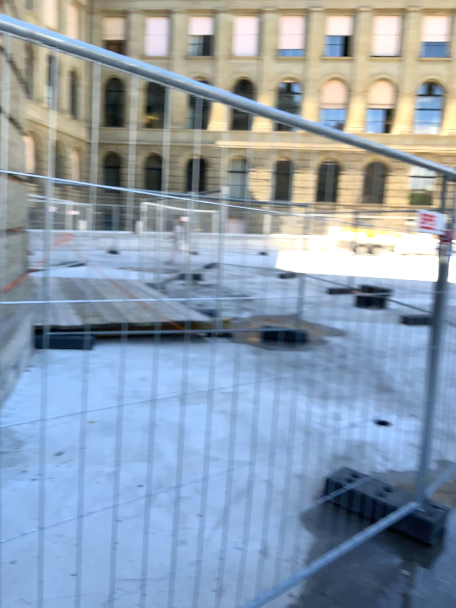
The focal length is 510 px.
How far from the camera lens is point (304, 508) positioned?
3.01 m

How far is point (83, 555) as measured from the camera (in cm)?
246

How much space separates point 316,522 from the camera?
289cm

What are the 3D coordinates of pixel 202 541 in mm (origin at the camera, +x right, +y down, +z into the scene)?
(-139, 1231, 2633)

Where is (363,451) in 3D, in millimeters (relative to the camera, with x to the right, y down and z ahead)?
(981, 1088, 3734)

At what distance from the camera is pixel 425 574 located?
98.7 inches

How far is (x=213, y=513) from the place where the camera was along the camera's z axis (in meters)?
2.88

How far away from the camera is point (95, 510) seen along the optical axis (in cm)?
282

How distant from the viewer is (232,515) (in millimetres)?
2871

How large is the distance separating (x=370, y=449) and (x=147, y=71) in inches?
127

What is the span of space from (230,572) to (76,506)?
0.97m

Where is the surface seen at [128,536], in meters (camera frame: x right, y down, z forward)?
(-0.51, 1.20, 2.62)

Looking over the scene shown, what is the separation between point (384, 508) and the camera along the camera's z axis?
2959 mm

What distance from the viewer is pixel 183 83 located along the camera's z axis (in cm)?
134
